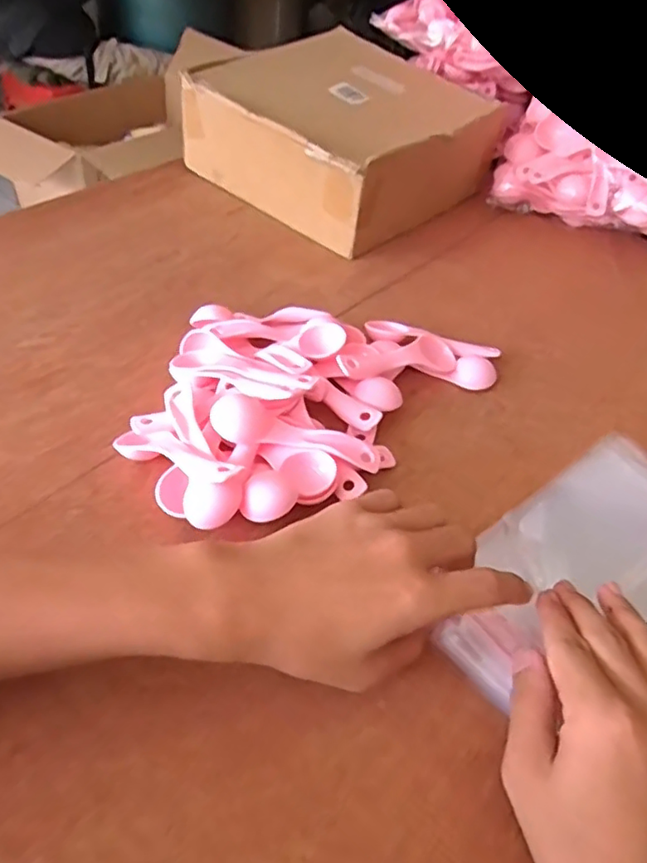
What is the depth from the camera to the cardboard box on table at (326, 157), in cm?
71.1
